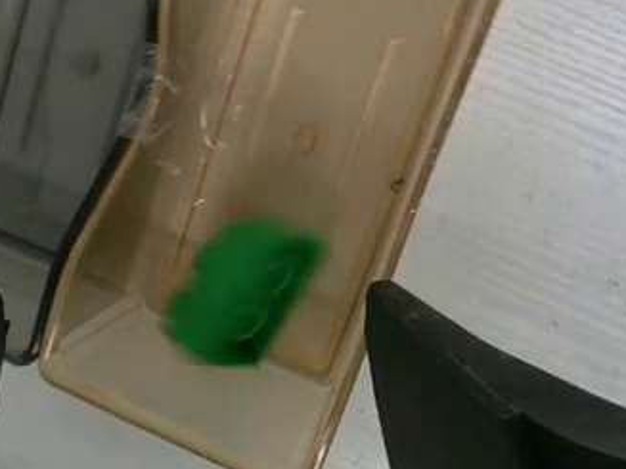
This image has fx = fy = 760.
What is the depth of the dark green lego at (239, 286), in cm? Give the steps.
True size ≈ 3.3 cm
Endpoints: (193, 259), (288, 316)
Apparent size = √((288 − 193)² + (316 − 259)²) = 111 px
Distance = focal length × true size ÷ apparent size = 760 × 3.3 ÷ 111 = 22.6 cm
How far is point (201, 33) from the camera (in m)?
0.23
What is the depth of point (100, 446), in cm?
27.8
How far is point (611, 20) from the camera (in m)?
0.21
